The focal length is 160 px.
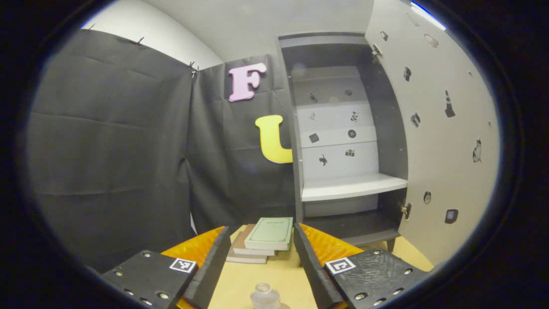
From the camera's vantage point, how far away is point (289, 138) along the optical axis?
3.193 feet

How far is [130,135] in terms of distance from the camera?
629mm

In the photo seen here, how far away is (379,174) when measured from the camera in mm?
638

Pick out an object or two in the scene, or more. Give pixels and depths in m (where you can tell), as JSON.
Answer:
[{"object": "cabinet", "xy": [343, 141], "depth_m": 0.733}, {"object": "wooden table", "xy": [242, 285]}, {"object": "door", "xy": [437, 131]}]

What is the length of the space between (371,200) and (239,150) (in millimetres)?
859

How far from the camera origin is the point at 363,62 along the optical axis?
0.592 metres

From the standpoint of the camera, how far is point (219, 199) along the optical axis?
1.039 meters

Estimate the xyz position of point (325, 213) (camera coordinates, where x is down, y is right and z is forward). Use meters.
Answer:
(0.341, 0.261, 0.734)

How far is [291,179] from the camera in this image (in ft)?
3.139

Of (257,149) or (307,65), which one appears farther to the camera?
(257,149)

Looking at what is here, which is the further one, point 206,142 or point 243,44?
point 243,44

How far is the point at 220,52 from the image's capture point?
2.019m

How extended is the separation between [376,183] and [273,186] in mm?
622

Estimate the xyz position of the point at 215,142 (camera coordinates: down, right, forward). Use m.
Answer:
(-0.090, -0.402, 1.040)

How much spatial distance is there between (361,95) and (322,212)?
72.0 centimetres

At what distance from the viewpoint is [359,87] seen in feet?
2.330

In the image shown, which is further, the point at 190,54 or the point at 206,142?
the point at 190,54

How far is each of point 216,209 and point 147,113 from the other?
88.6 centimetres
